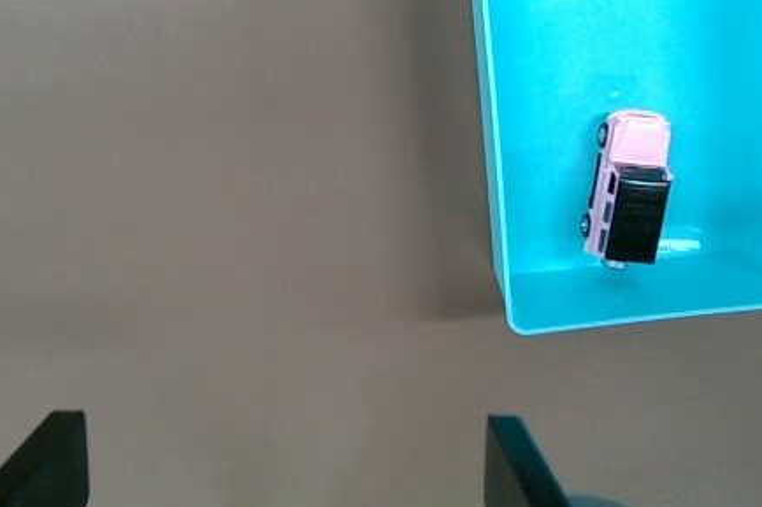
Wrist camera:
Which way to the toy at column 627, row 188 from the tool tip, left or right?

Right.

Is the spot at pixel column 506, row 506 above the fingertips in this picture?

No.

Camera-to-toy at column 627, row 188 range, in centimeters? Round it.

54 cm.

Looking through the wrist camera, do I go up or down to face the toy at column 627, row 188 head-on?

Up.

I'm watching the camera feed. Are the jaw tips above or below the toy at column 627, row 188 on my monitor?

Below.

